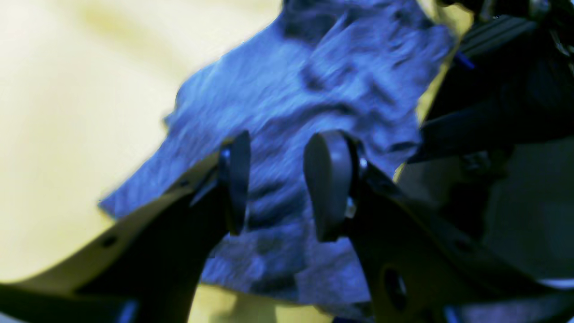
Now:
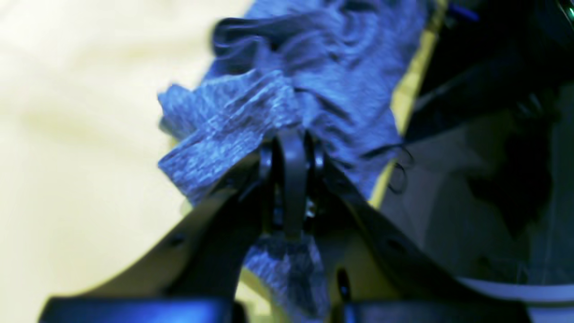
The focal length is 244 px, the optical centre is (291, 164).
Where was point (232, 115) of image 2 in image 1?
moved
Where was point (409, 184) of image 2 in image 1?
hidden
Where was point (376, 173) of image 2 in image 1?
[393, 168]
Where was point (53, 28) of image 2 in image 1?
out of view
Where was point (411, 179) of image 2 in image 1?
hidden
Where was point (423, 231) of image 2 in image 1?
hidden
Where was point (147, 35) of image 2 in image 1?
out of view
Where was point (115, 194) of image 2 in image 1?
[164, 116]
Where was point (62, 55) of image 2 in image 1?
out of view
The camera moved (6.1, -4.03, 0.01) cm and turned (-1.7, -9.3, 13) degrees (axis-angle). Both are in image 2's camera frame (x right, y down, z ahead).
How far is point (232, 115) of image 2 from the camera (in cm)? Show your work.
Same point in image 1: it moved, so can't triangulate
Depth by eye ≈ 13.9 cm
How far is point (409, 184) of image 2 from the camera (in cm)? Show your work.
Same point in image 1: hidden, so can't triangulate
Depth by eye ≈ 121.1 cm
